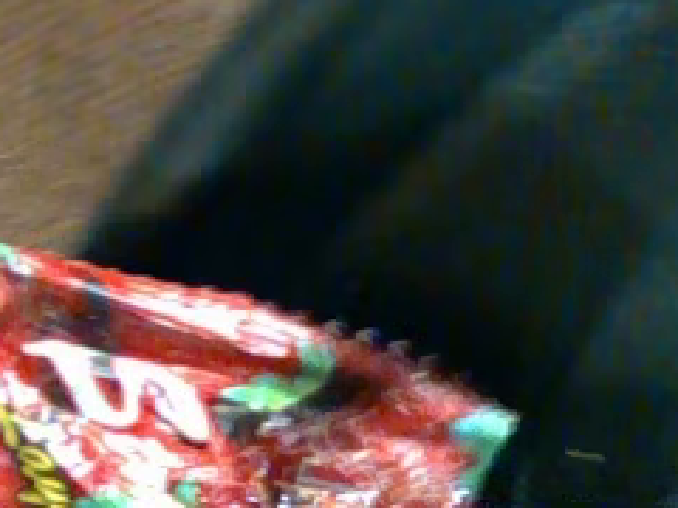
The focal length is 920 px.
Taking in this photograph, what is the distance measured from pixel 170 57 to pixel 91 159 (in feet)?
0.07

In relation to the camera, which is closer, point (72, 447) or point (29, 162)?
point (72, 447)

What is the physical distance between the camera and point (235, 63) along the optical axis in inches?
4.64

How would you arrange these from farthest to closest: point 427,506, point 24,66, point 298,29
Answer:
point 24,66 > point 298,29 > point 427,506

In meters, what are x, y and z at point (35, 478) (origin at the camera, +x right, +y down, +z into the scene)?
(-0.036, 0.027, 0.107)

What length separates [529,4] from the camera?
0.322 ft

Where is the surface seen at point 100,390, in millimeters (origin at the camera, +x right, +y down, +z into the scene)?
(-26, 15, 101)

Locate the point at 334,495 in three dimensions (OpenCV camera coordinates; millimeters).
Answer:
(0, 25, 93)

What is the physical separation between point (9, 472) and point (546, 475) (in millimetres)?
63

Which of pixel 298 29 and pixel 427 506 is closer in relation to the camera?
pixel 427 506

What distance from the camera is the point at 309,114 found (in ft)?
0.37

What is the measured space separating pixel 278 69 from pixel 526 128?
0.03 m

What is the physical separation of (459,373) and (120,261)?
0.168 feet

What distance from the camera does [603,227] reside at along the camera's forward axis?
96 mm

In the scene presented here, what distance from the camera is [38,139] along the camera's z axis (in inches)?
5.45

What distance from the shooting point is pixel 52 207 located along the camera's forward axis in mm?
138

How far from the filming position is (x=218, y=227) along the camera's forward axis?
0.12m

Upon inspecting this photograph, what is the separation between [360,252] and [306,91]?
0.02 m

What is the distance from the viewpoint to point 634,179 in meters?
0.09

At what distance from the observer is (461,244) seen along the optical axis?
0.10m

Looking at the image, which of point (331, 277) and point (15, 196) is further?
point (15, 196)

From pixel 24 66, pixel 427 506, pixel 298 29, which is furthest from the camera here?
pixel 24 66

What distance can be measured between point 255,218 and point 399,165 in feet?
0.07
